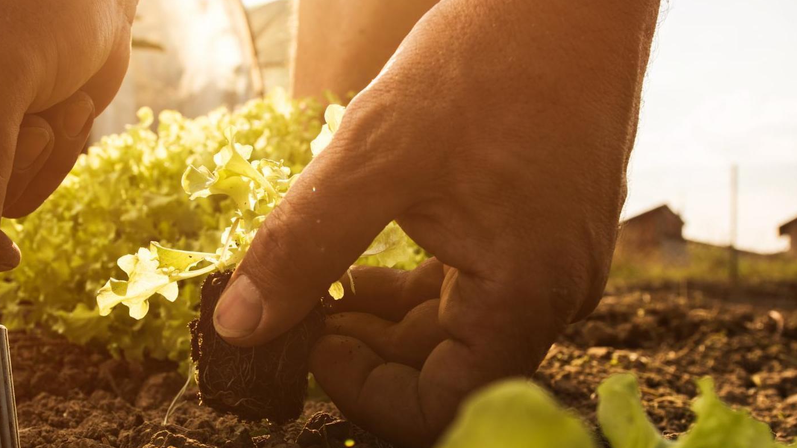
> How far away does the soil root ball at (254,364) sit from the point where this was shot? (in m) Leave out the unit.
0.34
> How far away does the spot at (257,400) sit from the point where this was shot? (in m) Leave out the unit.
0.35
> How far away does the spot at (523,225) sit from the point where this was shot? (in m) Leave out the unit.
0.29
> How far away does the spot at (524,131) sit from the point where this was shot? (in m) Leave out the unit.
0.29
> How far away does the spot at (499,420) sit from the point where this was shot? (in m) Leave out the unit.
0.17
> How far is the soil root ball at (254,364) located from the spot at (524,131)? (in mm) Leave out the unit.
125
